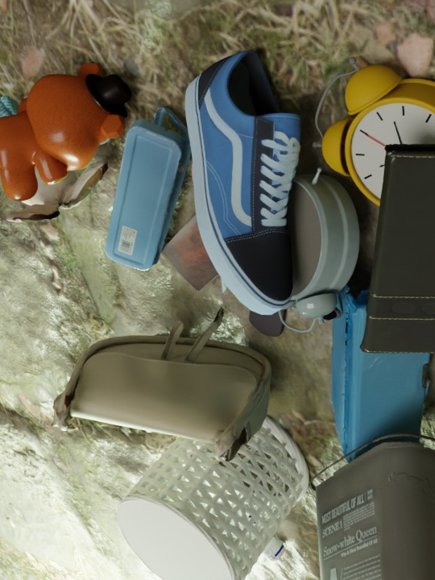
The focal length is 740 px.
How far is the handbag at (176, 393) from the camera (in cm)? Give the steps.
Edges: (54, 401), (269, 399)
True size ~ 24.7 cm
Apparent size = sqrt((269 - 54)**2 + (401 - 399)**2) = 215 px
Distance = focal length * true size / apparent size = 740 * 24.7 / 215 = 85.0 cm
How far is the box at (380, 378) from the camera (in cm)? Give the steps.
Edges: (345, 287), (345, 454)
True size ~ 17.9 cm
Apparent size = 454 - 287 = 167 px
Distance = focal length * true size / apparent size = 740 * 17.9 / 167 = 79.3 cm
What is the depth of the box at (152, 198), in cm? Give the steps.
Edges: (166, 107), (135, 269)
True size ~ 18.6 cm
Apparent size = sqrt((166 - 135)**2 + (269 - 107)**2) = 165 px
Distance = focal length * true size / apparent size = 740 * 18.6 / 165 = 83.4 cm
